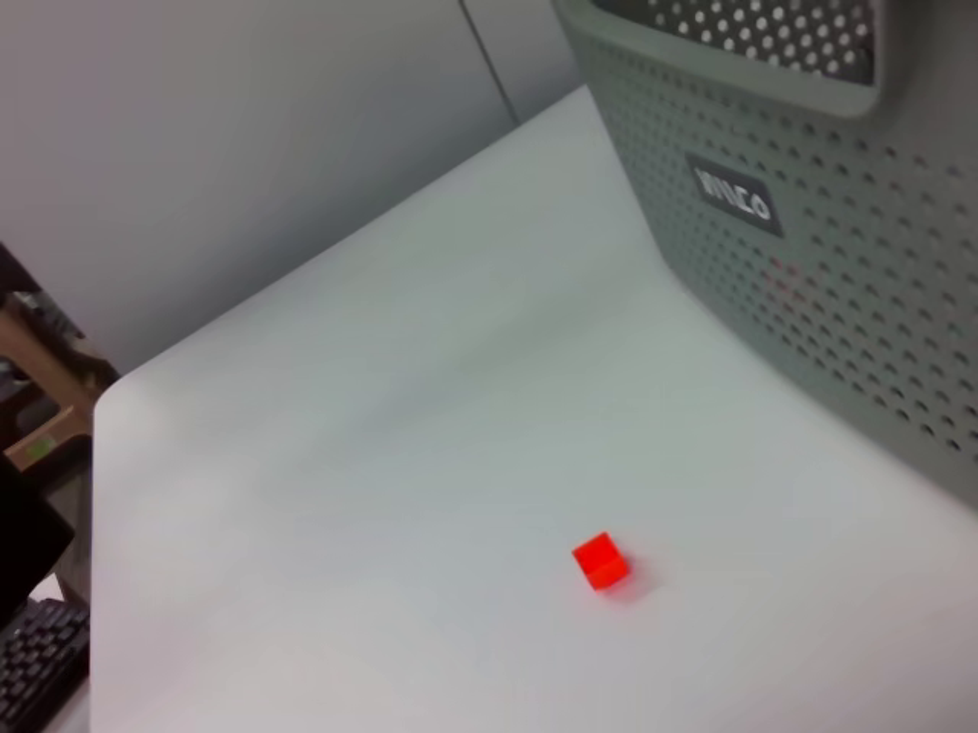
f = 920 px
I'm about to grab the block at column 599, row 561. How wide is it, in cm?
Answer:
The block at column 599, row 561: about 1.6 cm.
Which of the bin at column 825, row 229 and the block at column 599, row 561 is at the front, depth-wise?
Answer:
Going with the bin.
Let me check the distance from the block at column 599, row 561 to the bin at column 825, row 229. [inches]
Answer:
It's about 5.7 in.
